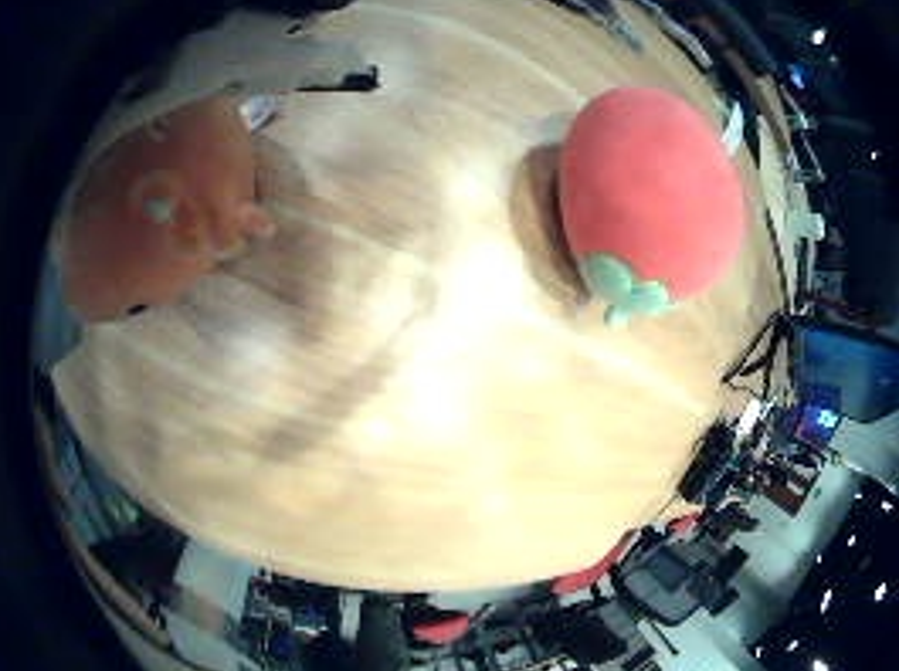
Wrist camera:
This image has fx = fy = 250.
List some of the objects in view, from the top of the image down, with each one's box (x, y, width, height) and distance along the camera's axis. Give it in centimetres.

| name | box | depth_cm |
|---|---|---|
| red strawberry plush toy | [560, 88, 186, 237] | 8.7 |
| red chair | [668, 512, 34, 23] | 139.5 |

